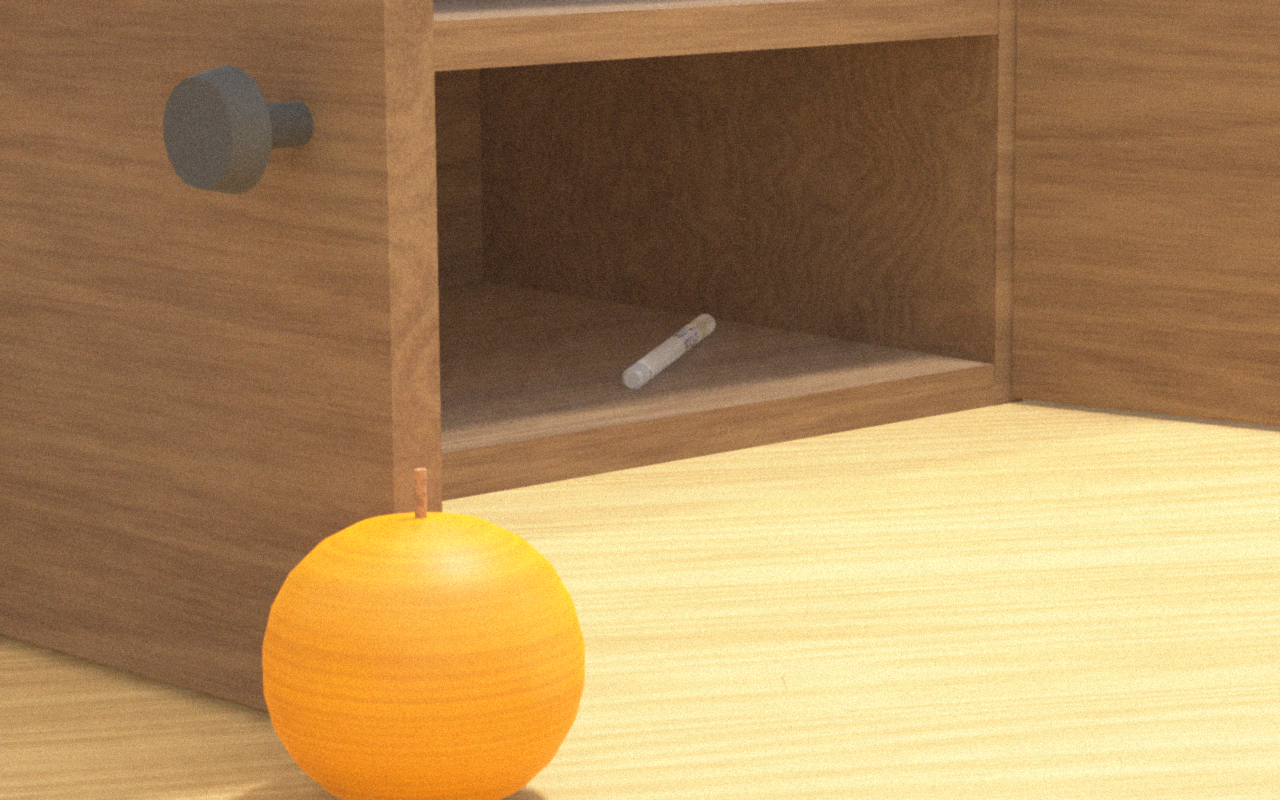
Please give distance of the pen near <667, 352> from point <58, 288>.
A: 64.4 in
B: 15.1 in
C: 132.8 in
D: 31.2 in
B
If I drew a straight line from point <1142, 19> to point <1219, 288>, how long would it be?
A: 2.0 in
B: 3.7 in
B
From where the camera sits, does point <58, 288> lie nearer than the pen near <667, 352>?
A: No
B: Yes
B
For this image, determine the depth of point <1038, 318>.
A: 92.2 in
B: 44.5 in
B
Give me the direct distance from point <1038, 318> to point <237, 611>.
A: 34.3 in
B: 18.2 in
B
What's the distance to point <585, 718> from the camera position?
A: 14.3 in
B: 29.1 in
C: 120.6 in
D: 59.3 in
B
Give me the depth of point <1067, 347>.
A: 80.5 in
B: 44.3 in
B
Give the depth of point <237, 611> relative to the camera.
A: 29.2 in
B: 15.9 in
A
